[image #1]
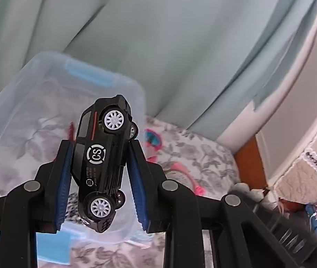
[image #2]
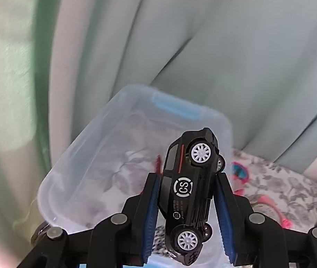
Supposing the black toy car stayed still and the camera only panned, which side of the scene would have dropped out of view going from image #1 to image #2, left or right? right
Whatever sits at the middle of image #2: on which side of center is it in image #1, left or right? left
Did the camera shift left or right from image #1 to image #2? left
